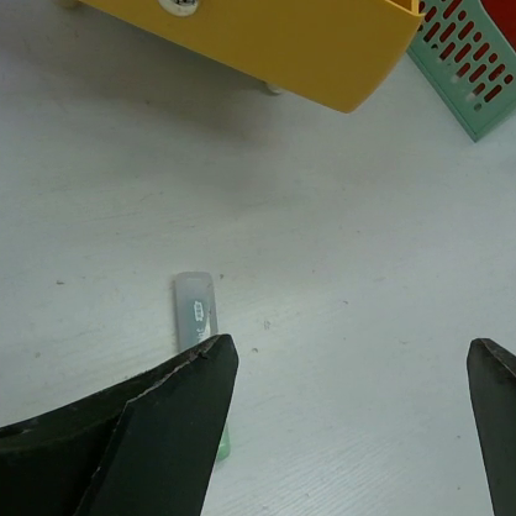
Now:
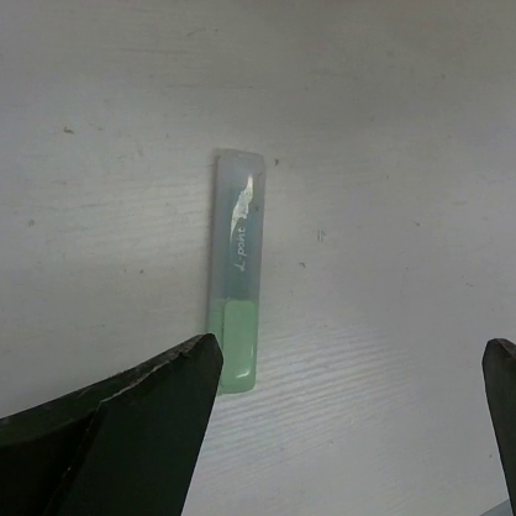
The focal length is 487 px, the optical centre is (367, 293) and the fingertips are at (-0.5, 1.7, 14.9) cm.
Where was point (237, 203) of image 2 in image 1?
[194, 310]
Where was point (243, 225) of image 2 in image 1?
[201, 326]
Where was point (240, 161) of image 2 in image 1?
[191, 279]
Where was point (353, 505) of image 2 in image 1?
out of view
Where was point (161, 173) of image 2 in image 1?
[132, 300]
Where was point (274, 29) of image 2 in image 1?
[204, 183]
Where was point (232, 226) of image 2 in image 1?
[192, 328]
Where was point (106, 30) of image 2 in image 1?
[81, 209]
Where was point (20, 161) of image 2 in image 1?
[26, 311]
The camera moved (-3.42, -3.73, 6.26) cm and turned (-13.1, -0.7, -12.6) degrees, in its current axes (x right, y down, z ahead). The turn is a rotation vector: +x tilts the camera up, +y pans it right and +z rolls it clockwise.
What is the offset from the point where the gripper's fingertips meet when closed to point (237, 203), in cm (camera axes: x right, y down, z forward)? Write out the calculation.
Match in image 1: (194, 310)
Lens distortion: small
Corrected for the turn = (194, 310) rotated by (13.1, 0.7, 12.6) degrees = (209, 160)
Disparity in y = 160 - 203 = -43 px
Pixels from centre = 160 - 293 = -133 px
Depth = (focal length * move down - pixels from centre * move ahead) / disparity = (487 * (-3.73) - (-133) * 6.26) / (-43) = (-1816.51 - (-832.58)) / (-43) = -983.93 / (-43) = 22.9 cm
Right of the camera = (x - centre x) * depth / focal length = (237 - 367) * 22.9 / 487 = -6.1 cm
Down from the camera = (y - centre y) * depth / focal length = (203 - 293) * 22.9 / 487 = -4.2 cm
From the fingertips = (right, down, depth) - fingertips = (-6.1, -4.2, 22.9) - (-0.5, 1.7, 14.9) = (-5.6, -5.9, 8.0) cm
Is that point where the fingertips would close? no
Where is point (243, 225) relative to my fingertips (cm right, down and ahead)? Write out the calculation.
Match in image 1: (201, 326)
Lens distortion: small
Corrected for the turn = (201, 326) rotated by (13.1, 0.7, 12.6) degrees = (214, 178)
Disparity in y = 178 - 225 = -47 px
Pixels from centre = 178 - 293 = -115 px
Depth = (focal length * move down - pixels from centre * move ahead) / disparity = (487 * (-3.73) - (-115) * 6.26) / (-47) = (-1816.51 - (-719.9)) / (-47) = -1096.61 / (-47) = 23.3 cm
Right of the camera = (x - centre x) * depth / focal length = (243 - 367) * 23.3 / 487 = -5.9 cm
Down from the camera = (y - centre y) * depth / focal length = (225 - 293) * 23.3 / 487 = -3.3 cm
From the fingertips = (right, down, depth) - fingertips = (-5.9, -3.3, 23.3) - (-0.5, 1.7, 14.9) = (-5.4, -5.0, 8.4) cm
Is that point where the fingertips would close? no
